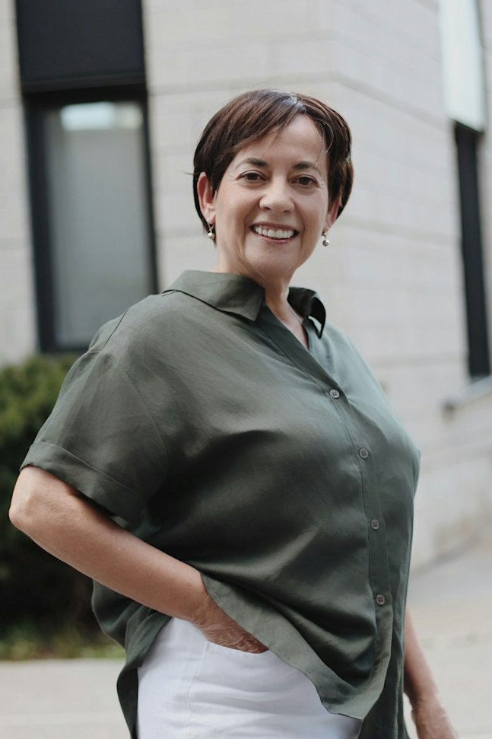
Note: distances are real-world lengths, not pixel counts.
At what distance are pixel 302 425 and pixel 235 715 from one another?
46 centimetres

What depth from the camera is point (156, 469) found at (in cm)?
181

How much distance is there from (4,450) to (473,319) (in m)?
5.80

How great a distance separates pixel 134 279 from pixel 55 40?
175 cm

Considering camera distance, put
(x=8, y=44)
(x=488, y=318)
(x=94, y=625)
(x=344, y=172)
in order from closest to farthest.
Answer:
(x=344, y=172), (x=94, y=625), (x=8, y=44), (x=488, y=318)

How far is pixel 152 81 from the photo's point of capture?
8262mm

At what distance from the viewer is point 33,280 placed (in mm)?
8444

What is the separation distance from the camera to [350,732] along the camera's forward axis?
1.93 m

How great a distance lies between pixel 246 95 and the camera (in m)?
1.98

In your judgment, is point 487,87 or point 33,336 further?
point 487,87

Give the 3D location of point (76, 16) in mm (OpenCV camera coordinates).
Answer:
(-1189, -2473, 8408)

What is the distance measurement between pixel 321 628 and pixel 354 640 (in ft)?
0.21

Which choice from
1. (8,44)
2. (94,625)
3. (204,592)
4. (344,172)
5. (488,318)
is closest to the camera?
(204,592)

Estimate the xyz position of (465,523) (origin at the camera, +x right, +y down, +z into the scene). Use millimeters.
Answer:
(1869, 1313, 10083)

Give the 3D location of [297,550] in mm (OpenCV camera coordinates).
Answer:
(80, 278, 1824)

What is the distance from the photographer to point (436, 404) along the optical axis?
31.4ft

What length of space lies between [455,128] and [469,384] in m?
2.32

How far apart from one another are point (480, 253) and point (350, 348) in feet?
30.6

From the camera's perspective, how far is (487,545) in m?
9.94

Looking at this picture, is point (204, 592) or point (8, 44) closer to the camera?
point (204, 592)

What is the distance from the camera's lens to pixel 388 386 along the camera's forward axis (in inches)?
341

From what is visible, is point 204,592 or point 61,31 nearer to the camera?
point 204,592

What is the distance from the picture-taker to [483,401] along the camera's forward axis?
35.1ft
